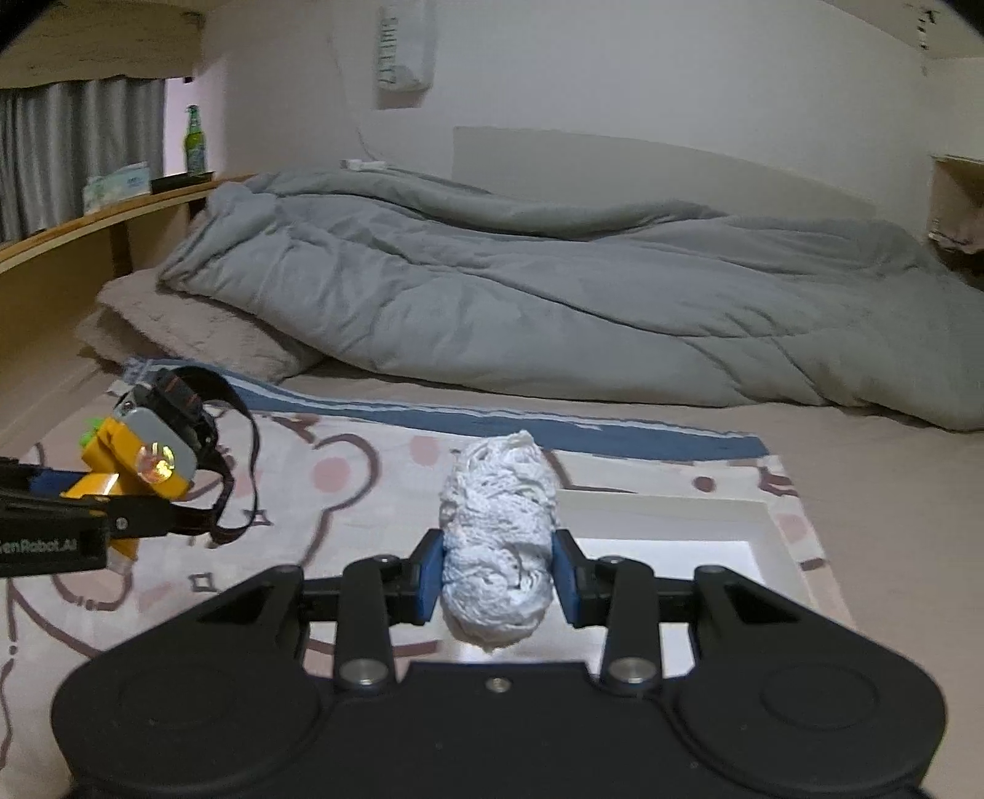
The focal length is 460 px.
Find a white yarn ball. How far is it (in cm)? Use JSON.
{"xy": [500, 489], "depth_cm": 14.0}
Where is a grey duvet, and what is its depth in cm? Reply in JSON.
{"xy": [398, 273], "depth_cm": 71.2}
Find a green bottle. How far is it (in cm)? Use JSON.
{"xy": [196, 165], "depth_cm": 94.0}
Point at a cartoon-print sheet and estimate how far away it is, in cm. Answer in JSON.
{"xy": [346, 489], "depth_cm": 45.3}
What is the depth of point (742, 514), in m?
0.396
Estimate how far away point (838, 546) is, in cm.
39.7
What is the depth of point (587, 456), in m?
0.499
